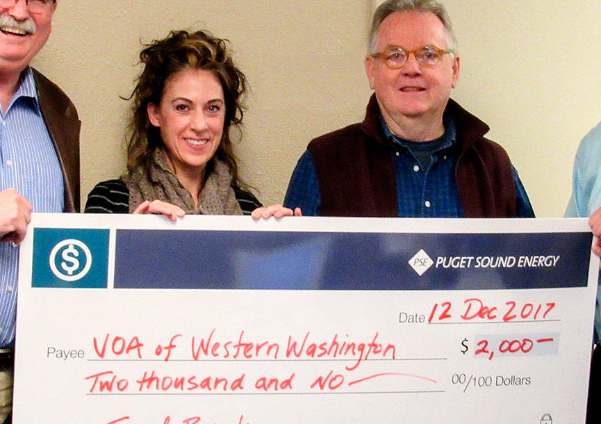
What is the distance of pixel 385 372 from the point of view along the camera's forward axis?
1.82 metres

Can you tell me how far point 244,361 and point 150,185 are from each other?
0.60m

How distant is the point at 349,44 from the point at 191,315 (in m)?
1.25

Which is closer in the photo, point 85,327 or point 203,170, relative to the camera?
point 85,327

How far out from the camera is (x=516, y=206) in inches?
88.2

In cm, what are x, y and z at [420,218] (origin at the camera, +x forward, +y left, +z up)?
(183, -29, -2)

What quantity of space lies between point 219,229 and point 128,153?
24.2 inches

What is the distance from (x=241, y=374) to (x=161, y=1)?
1.34m

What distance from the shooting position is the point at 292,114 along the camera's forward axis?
2.61m

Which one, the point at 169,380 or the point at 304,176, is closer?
the point at 169,380

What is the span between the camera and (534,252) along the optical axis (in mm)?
1858

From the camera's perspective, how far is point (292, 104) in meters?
2.61

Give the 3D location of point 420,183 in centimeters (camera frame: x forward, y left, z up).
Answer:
(209, -33, 8)

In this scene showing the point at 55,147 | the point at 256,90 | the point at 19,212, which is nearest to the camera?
the point at 19,212

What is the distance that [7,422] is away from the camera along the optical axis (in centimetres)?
184

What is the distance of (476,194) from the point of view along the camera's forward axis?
210 centimetres

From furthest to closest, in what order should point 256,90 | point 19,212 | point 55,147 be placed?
point 256,90 > point 55,147 > point 19,212

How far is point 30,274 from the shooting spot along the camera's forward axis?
1703 mm

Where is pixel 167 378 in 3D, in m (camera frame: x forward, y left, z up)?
(1.77, 0.31, -0.39)

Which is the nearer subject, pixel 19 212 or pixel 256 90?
pixel 19 212

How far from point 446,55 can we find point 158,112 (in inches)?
32.5

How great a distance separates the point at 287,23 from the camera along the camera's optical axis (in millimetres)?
2584

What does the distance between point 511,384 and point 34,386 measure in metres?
1.13
